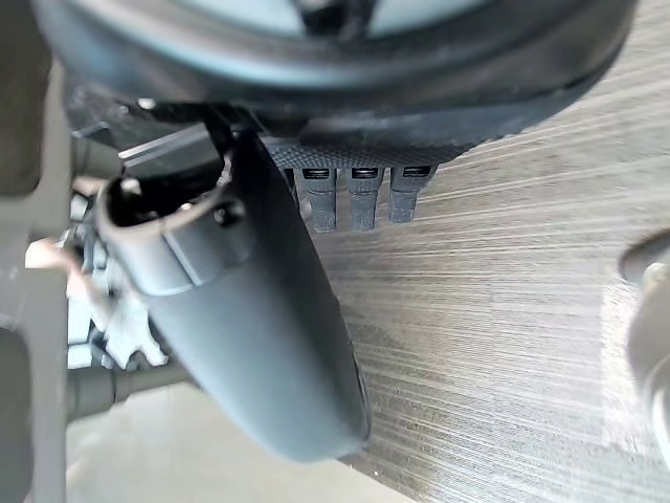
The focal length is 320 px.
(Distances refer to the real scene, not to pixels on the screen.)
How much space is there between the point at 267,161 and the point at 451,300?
2.224 feet

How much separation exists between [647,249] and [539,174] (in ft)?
0.672

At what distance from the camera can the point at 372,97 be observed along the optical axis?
50 millimetres

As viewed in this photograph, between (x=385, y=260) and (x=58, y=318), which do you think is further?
(x=385, y=260)

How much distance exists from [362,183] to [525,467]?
2.319 feet

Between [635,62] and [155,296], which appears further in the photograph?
[635,62]

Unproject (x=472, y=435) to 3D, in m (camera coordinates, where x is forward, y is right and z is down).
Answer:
(0.643, 0.274, 0.368)

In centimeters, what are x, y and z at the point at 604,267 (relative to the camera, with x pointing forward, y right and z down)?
(52.1, 44.4, 2.0)

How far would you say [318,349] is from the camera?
0.069 metres

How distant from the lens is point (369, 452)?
2.617 feet

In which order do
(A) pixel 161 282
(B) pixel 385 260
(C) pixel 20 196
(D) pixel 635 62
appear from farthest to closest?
(B) pixel 385 260 → (D) pixel 635 62 → (C) pixel 20 196 → (A) pixel 161 282

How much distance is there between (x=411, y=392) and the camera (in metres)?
0.730

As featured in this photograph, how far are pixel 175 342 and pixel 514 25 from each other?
0.075m

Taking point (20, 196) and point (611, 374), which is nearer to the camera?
point (20, 196)

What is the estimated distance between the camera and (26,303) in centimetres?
27.0

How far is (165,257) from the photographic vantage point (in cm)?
5.0

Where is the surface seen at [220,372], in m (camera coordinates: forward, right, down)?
(0.063, -0.023, 0.023)

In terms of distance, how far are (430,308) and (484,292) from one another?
0.395 ft

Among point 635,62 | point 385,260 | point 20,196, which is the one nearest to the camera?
point 20,196

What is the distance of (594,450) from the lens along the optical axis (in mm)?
521

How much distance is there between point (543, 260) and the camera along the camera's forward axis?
575mm

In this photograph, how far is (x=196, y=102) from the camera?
0.170ft

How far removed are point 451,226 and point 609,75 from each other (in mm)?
361
